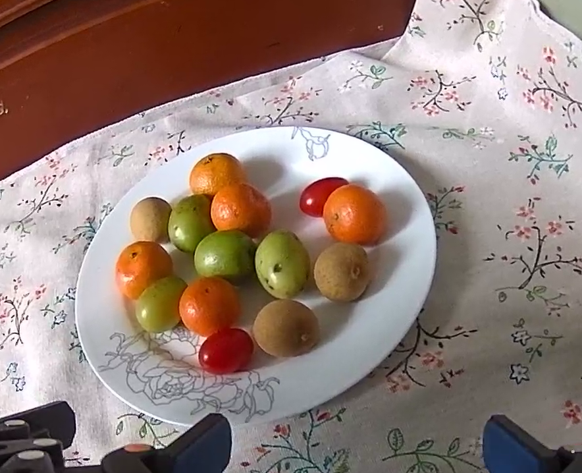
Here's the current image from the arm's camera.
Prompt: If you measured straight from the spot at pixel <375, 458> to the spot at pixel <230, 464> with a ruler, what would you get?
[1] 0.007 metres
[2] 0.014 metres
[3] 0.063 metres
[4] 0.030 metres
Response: 3

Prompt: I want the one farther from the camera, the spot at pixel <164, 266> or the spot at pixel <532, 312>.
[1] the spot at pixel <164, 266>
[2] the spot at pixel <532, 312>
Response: 1

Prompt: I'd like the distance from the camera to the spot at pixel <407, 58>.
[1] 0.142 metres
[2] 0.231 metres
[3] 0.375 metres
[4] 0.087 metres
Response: 3

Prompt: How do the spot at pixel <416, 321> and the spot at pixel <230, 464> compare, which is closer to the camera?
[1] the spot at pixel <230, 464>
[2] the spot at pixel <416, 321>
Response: 1

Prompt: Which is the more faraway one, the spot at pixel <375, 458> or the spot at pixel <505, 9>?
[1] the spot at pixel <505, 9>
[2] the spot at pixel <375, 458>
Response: 1

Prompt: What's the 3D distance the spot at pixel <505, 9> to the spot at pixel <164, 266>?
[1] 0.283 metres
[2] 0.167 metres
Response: 1

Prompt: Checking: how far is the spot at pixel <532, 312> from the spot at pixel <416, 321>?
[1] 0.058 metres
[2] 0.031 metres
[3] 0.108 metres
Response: 1

